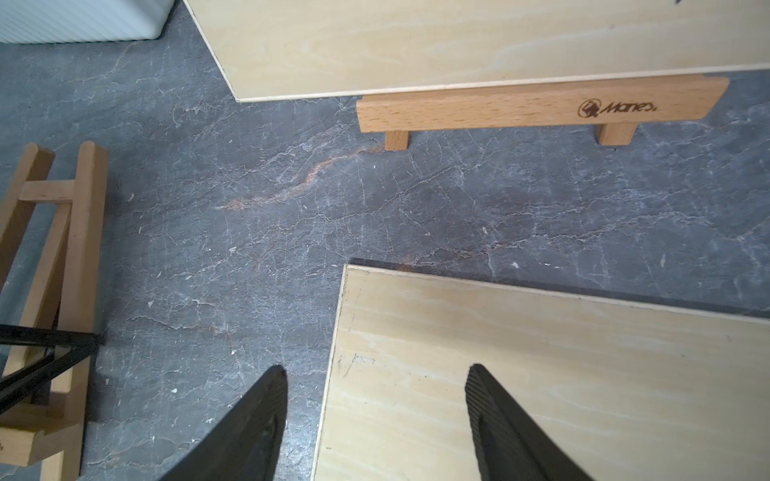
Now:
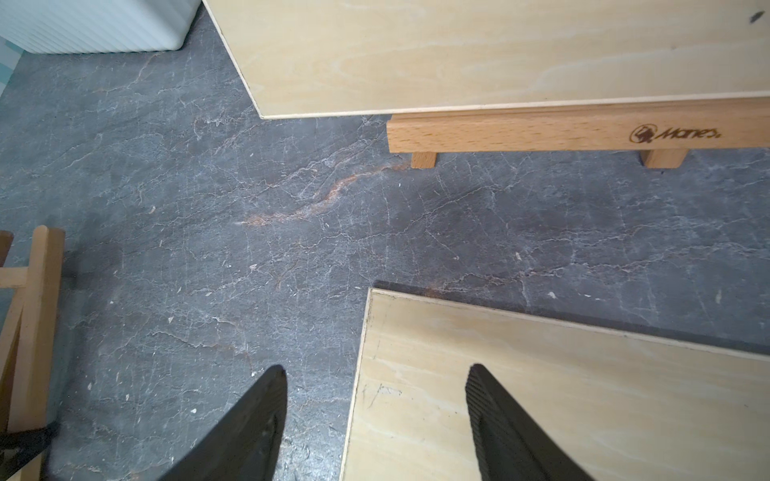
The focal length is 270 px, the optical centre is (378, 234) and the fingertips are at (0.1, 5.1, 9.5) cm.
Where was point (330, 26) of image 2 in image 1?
[298, 7]
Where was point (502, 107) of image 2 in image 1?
[464, 87]
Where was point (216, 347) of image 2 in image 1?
[196, 328]
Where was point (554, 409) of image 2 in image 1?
[515, 368]
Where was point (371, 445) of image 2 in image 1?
[347, 411]
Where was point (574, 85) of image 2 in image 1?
[527, 65]
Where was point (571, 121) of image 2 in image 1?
[525, 97]
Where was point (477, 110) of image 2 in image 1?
[442, 89]
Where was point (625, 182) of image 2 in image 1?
[582, 159]
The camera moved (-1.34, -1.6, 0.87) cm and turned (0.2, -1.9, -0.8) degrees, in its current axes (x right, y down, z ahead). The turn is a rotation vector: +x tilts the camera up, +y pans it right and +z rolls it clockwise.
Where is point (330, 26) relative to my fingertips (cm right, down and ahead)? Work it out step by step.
Match in image 1: (298, 7)
Lens distortion: small
Corrected for the turn = (298, 7) rotated by (-0.2, 1.9, 0.8) degrees = (311, 10)
Parallax in x = 311 − 330 = -19 px
Pixels from centre = 311 − 378 = -67 px
Depth = (focal length × move right − pixels from centre × move ahead) ÷ parallax = (270 × (-1.34) − (-67) × 0.87) ÷ (-19) = (-361.8 − (-58.29)) ÷ (-19) = -303.51 ÷ (-19) = 16.0 cm
Right of the camera ≈ -2.9 cm
Down from the camera ≈ -11.5 cm
From the fingertips = (right, down, depth) − fingertips = (-2.9, -11.5, 16.0) − (0.1, 5.1, 9.5) = (-3.0, -16.6, 6.5) cm
Would closing now pinch that exact spot? no
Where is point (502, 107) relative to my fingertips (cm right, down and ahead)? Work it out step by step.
Match in image 1: (464, 87)
Lens distortion: small
Corrected for the turn = (464, 87) rotated by (-0.2, 1.9, 0.8) degrees = (476, 88)
Parallax in x = 476 − 502 = -26 px
Pixels from centre = 476 − 378 = 98 px
Depth = (focal length × move right − pixels from centre × move ahead) ÷ parallax = (270 × (-1.34) − 98 × 0.87) ÷ (-26) = (-361.8 − 85.26) ÷ (-26) = -447.06 ÷ (-26) = 17.2 cm
Right of the camera ≈ 7.9 cm
Down from the camera ≈ -7.6 cm
From the fingertips = (right, down, depth) − fingertips = (7.9, -7.6, 17.2) − (0.1, 5.1, 9.5) = (7.8, -12.7, 7.7) cm
Would closing now pinch that exact spot? no
